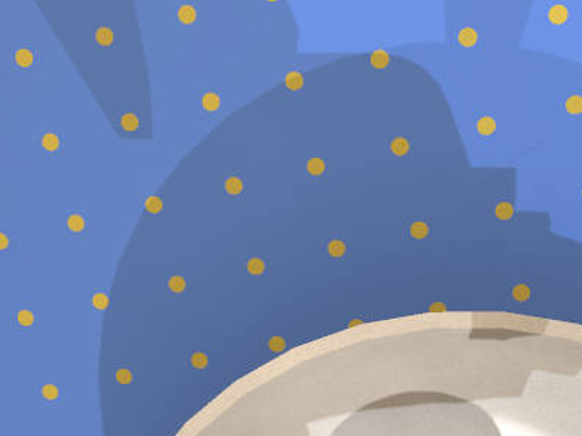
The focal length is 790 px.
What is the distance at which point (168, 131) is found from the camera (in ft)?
0.581

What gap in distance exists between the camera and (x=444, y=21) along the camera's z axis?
0.164m

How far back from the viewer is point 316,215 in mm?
175

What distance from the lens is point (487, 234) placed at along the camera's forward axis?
0.170 metres

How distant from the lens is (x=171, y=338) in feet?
0.609

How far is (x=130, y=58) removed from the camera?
17.5cm

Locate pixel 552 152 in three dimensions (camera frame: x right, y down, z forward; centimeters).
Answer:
(5.6, -1.4, 16.5)

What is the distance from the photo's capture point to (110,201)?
0.182 metres

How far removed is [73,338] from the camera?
0.189 meters

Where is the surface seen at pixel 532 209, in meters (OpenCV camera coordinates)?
(0.052, -0.002, 0.168)

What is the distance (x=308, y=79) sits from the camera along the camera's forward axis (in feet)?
0.559

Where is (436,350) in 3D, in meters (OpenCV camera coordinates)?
(0.029, 0.026, 0.155)
